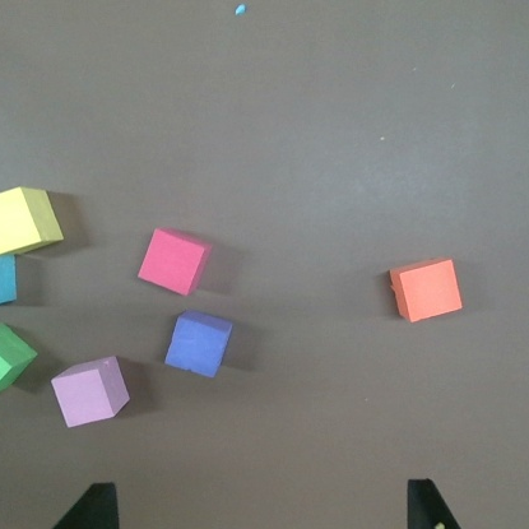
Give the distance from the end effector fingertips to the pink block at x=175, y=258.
Around 43.0 cm, I'd say.
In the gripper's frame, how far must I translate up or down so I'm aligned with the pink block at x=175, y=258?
Move the gripper 7.0 cm up.
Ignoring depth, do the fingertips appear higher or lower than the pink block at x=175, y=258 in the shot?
The fingertips are lower in the shot.
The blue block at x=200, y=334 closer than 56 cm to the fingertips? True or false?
true
